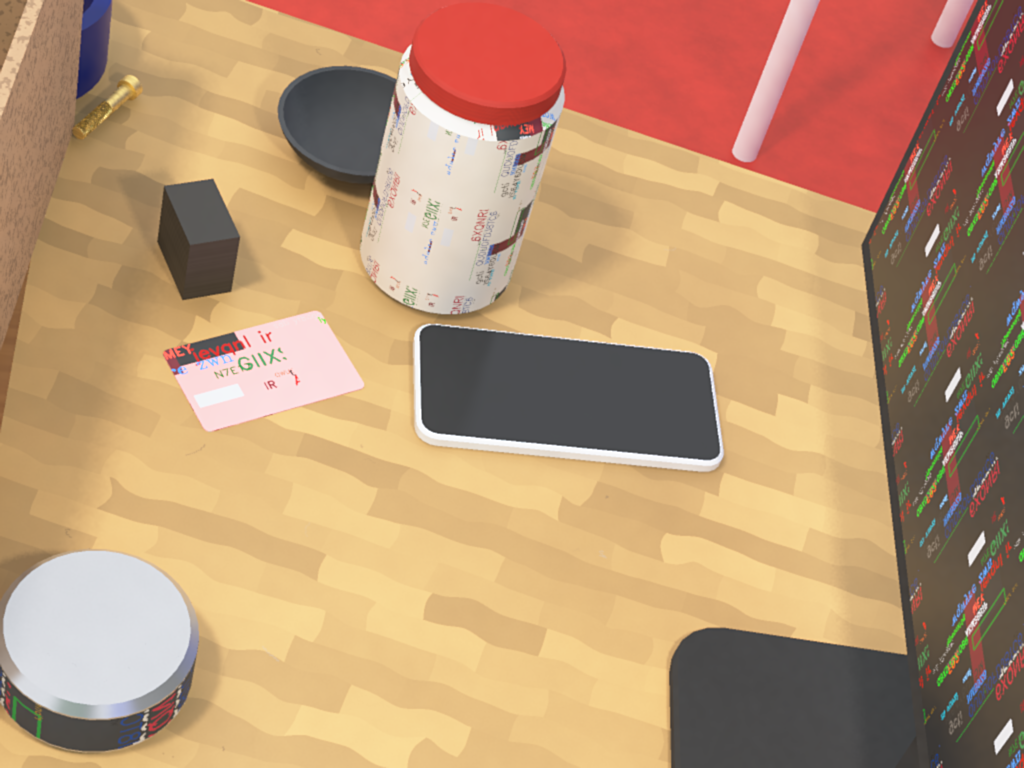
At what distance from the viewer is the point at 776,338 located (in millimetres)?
1135

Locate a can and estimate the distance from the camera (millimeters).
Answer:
(95, 650), 882 millimeters

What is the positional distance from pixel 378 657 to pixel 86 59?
0.378m

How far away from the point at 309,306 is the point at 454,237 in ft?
0.289

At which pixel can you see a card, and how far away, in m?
[262,370], 1.044 m

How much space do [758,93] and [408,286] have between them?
1.317 meters

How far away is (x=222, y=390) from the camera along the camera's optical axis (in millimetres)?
1031

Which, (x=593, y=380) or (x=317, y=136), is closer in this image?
(x=593, y=380)

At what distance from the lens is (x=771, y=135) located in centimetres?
243.1

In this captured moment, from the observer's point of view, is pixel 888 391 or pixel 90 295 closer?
pixel 888 391

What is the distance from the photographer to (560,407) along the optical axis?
3.476 ft

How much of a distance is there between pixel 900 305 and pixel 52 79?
16.22 inches

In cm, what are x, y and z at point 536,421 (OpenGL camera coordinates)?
(1.2, -1.8, -105.0)

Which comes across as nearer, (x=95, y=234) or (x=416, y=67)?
(x=416, y=67)

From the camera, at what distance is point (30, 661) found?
2.862 ft

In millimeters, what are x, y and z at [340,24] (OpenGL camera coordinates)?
(-193, 405, -2399)

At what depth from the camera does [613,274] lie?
1140mm

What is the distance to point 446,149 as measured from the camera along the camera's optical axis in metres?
1.005

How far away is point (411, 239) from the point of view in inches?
41.50
